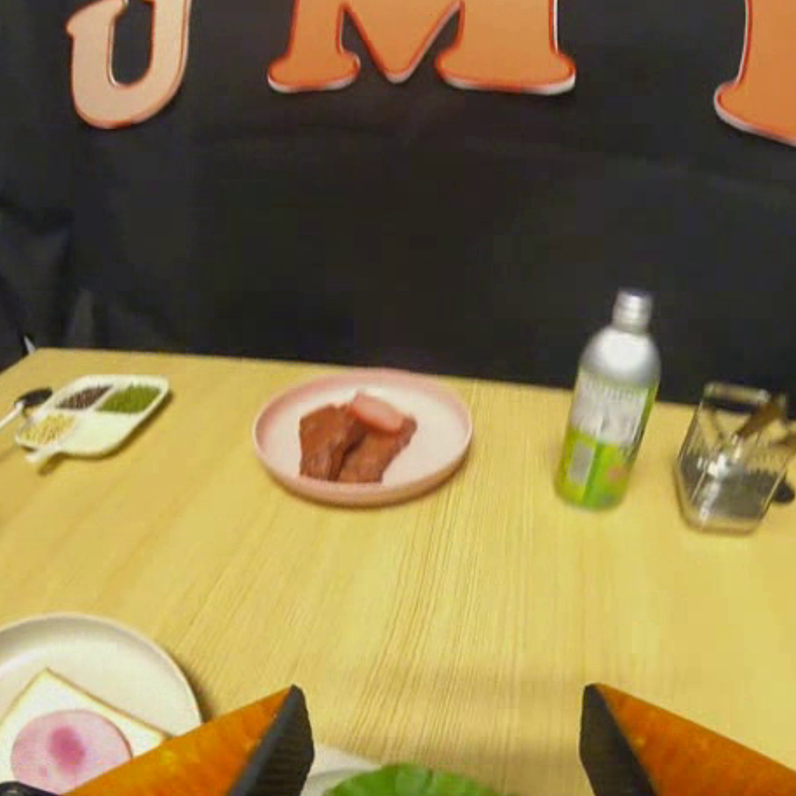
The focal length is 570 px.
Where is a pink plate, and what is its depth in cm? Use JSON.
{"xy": [417, 394], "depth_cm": 60.3}
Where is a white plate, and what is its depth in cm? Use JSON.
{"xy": [100, 655], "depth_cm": 29.9}
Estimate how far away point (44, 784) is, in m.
0.20
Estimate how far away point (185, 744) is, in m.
0.10
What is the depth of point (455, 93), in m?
0.51
